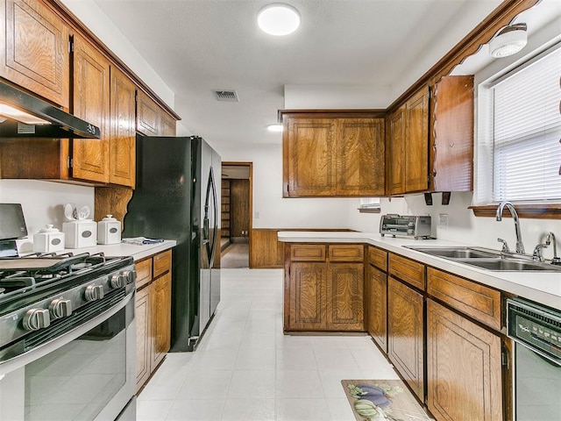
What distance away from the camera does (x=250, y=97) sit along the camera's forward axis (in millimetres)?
3590

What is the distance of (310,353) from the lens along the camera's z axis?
2.44 m

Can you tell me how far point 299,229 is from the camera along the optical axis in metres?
6.04

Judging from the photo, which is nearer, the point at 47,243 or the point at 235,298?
the point at 47,243

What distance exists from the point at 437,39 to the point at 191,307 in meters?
2.94

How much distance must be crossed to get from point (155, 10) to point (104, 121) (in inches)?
33.2

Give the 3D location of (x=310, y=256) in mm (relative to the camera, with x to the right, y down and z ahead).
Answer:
(290, 441, 2820)

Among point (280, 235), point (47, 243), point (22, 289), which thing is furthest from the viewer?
point (280, 235)

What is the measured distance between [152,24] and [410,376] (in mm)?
3022

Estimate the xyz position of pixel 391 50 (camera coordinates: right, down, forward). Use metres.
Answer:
(0.96, -1.39, 2.55)

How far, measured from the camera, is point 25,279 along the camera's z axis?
966 millimetres

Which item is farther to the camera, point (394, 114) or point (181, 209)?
point (394, 114)

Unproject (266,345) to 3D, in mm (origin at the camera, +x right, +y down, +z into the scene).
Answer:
(-120, 1186, 2596)

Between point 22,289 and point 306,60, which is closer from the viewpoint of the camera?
point 22,289

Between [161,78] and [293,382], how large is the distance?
3.09 metres

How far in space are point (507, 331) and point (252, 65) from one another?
2718 millimetres

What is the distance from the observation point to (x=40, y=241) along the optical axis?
1661 mm

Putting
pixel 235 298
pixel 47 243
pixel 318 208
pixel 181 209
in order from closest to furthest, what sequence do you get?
pixel 47 243 → pixel 181 209 → pixel 235 298 → pixel 318 208

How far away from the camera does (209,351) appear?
2.47 m

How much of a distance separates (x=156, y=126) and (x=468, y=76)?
2.65 meters

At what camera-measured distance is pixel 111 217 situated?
2268mm

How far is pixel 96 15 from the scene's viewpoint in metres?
1.99

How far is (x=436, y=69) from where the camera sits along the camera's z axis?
6.97 ft
